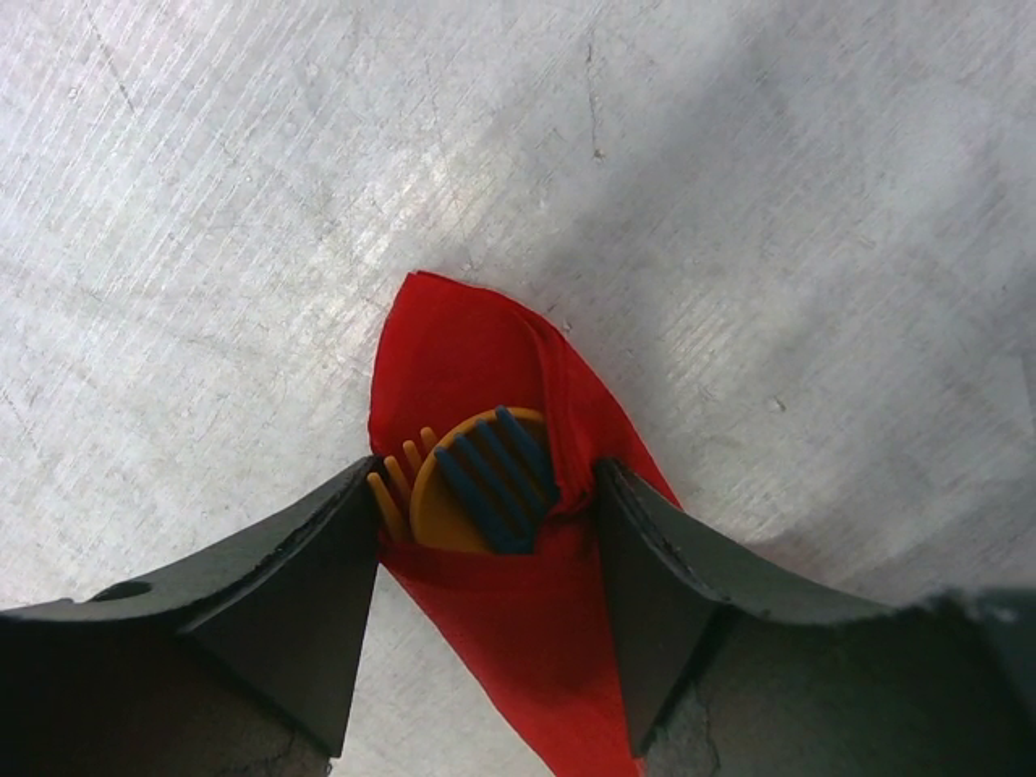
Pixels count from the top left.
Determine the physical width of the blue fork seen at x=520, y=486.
roughly 2.1 centimeters

